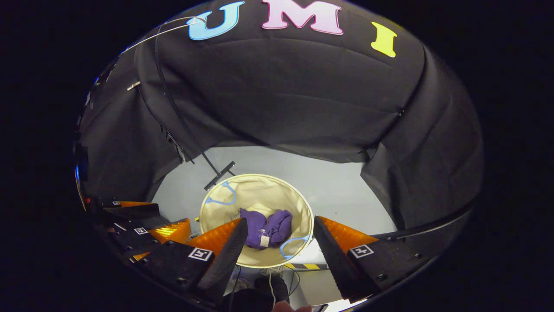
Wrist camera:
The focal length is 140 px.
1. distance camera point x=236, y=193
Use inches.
19.6 inches
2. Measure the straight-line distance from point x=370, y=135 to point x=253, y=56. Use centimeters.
98.2 centimeters
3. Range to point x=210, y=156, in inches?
43.5 inches
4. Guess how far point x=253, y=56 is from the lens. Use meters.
0.501 meters
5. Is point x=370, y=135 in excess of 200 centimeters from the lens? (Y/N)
N
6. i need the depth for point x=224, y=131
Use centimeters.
100.5 centimeters
